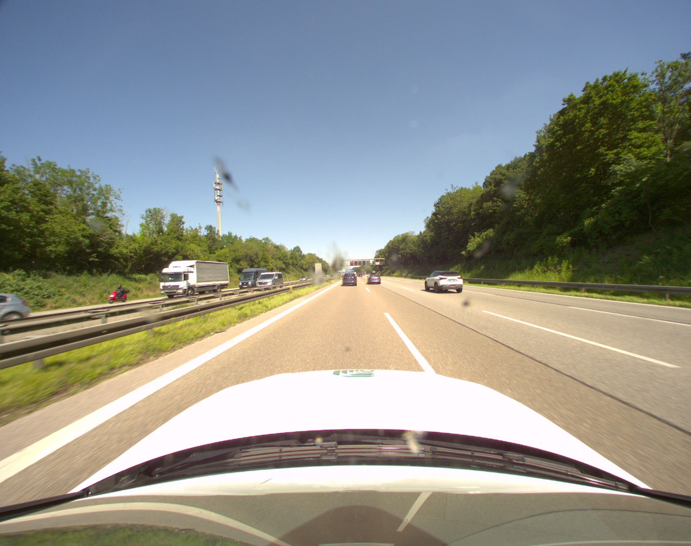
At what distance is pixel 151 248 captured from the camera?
37689 millimetres

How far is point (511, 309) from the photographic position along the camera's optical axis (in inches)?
397

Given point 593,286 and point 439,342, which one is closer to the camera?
point 439,342

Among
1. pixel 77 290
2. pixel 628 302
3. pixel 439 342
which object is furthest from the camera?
pixel 77 290

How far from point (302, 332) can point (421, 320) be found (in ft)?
12.4

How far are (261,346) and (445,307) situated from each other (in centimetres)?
822

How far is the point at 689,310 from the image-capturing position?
9.24 m

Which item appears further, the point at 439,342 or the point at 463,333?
the point at 463,333

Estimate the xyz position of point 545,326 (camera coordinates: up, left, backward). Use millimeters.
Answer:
(-1452, -5200, -6895)

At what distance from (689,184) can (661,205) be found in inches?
78.6

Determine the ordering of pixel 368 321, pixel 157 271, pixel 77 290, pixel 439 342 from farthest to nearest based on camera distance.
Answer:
pixel 157 271, pixel 77 290, pixel 368 321, pixel 439 342

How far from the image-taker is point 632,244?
63.3ft

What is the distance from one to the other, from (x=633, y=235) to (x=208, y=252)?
68919 millimetres

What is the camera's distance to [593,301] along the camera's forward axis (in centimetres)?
1198

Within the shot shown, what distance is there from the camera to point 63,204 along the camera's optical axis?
112 feet

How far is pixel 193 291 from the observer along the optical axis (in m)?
27.4

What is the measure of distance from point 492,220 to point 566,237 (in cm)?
1950

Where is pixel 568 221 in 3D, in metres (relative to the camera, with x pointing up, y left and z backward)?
(5.08, -22.65, -26.84)

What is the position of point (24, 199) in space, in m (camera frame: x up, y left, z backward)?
(6.52, 29.68, -23.56)

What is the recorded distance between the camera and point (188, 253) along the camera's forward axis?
156 ft

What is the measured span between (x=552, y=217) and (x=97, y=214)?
59.7m

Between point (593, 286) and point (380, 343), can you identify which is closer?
point (380, 343)

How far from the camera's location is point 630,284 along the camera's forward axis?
1245cm
